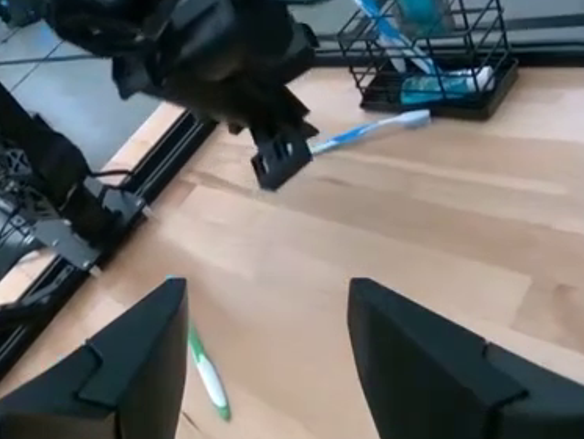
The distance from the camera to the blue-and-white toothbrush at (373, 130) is 60.3 cm.
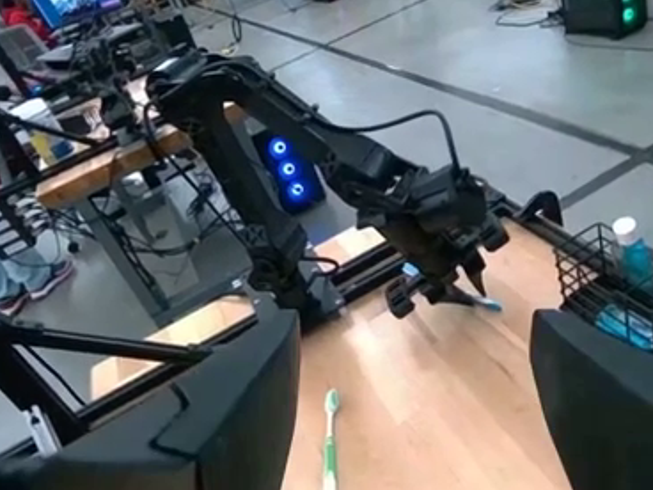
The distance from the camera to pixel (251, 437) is 7.6 cm.
